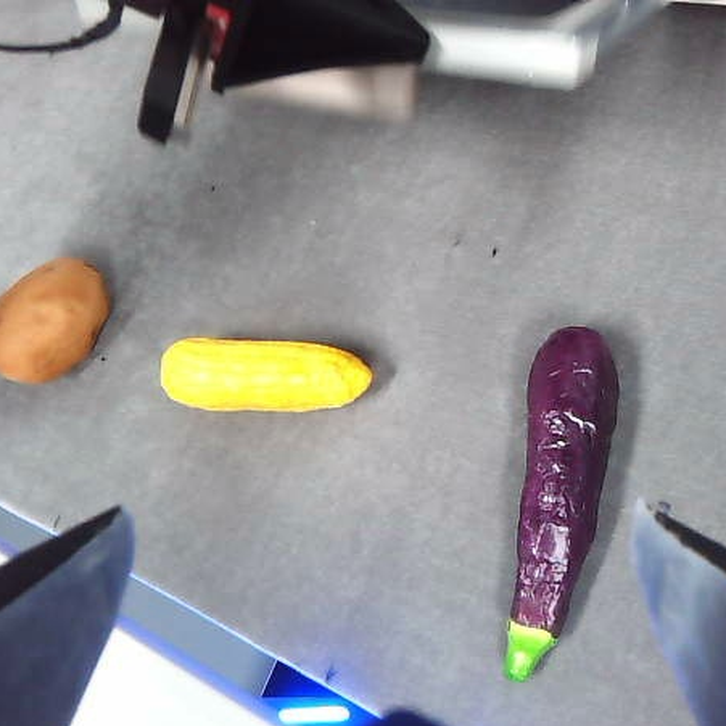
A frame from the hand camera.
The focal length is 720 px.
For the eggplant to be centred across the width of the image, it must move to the left.
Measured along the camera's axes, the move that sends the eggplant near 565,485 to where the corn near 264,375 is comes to 5.9 inches left, 2.0 inches up and 2.9 inches forward.
